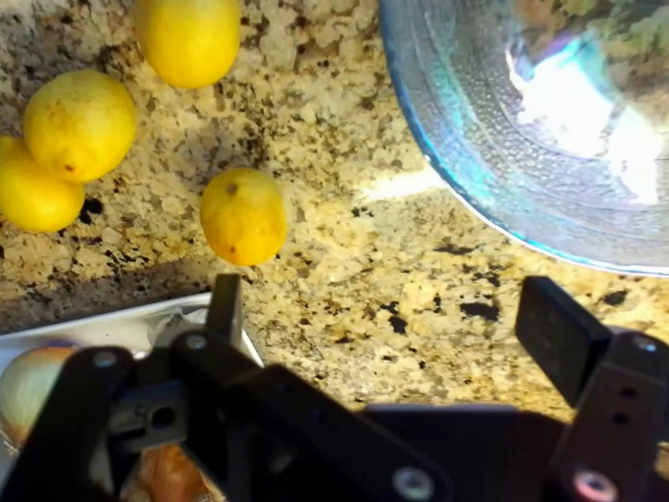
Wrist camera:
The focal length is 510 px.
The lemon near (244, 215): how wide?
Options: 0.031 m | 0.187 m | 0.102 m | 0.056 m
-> 0.056 m
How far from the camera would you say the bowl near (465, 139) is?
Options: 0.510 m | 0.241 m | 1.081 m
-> 0.241 m
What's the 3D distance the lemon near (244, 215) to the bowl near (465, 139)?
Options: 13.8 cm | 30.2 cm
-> 13.8 cm
